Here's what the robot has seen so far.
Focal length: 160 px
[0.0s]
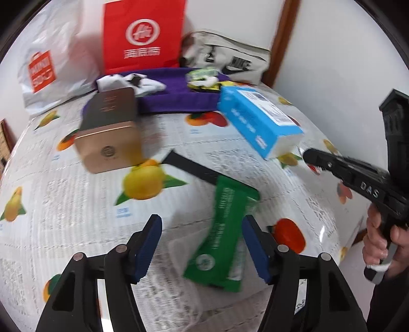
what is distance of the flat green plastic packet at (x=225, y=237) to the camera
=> The flat green plastic packet at (x=225, y=237) sits about 14.7 centimetres away.
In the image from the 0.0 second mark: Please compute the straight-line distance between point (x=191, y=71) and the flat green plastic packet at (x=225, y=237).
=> Approximately 41.6 centimetres.
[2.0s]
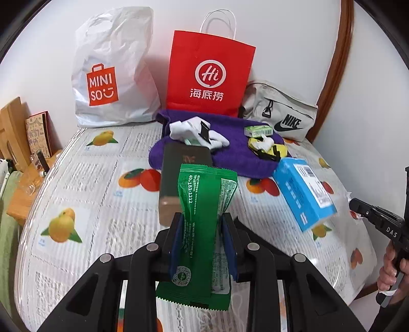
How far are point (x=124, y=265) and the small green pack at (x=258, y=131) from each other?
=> I get 43.5 centimetres.
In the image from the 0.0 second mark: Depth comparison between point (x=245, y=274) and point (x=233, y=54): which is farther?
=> Point (x=233, y=54), it's more distant.
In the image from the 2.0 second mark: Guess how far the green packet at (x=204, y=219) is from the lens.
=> Roughly 11.0 centimetres from the viewpoint.
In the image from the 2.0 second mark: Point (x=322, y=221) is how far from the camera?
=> I'd estimate 23.0 centimetres.
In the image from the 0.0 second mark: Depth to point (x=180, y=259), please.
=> 13.5 centimetres.
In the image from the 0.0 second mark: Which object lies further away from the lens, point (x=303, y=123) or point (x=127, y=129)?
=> Point (x=303, y=123) lies farther out.
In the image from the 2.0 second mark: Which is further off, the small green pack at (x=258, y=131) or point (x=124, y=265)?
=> It would be the small green pack at (x=258, y=131).
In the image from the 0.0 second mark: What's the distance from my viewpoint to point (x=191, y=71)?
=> The depth is 36.3 centimetres.
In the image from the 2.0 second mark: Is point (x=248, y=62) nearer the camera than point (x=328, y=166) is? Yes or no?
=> yes
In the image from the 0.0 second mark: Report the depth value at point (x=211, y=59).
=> Roughly 39.3 centimetres from the viewpoint.
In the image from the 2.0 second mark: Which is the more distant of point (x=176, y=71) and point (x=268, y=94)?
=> Point (x=268, y=94).
